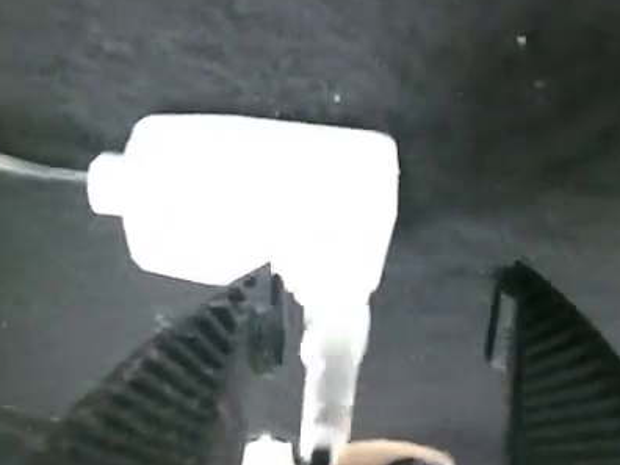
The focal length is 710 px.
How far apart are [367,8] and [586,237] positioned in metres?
0.07

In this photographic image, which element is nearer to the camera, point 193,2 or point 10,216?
point 193,2

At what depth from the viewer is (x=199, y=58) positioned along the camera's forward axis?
0.12 m

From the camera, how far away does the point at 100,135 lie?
0.14m

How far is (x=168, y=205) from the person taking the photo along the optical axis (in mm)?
138

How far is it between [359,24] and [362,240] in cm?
3.8

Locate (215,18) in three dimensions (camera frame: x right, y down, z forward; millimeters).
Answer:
(-16, -36, 118)

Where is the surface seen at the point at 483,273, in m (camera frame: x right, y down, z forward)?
(0.039, 0.009, 0.160)

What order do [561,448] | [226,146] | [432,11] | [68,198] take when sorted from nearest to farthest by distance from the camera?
[561,448] → [432,11] → [226,146] → [68,198]

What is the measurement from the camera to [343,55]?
12.1cm

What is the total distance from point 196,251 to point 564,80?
0.08 metres

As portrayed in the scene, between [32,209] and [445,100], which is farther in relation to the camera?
[32,209]

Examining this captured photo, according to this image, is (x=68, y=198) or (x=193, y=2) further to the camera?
(x=68, y=198)

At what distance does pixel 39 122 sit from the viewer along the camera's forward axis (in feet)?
0.46

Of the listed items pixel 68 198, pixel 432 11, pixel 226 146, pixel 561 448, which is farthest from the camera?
pixel 68 198

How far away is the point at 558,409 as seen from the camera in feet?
0.31

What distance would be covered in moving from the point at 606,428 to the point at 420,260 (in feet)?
0.24

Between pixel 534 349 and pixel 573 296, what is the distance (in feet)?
0.21

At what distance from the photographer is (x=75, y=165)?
148mm

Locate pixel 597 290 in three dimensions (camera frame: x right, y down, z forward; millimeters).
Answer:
(65, 13, 160)

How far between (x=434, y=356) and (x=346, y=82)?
0.295ft

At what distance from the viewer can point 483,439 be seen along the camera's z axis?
8.56 inches

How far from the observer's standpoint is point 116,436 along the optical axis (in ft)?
0.30
